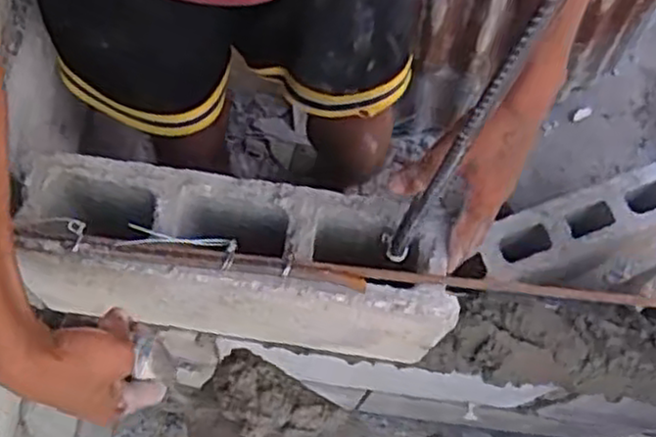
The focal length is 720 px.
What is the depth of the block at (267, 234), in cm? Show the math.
Opposite edges: (18, 242), (460, 309)
Actual size ≈ 41.9 cm
Size in the image = √((460 − 18)² + (309 − 242)²) = 447 px
Depth = focal length × actual size / size in the image = 720 × 41.9 / 447 = 67.5 cm
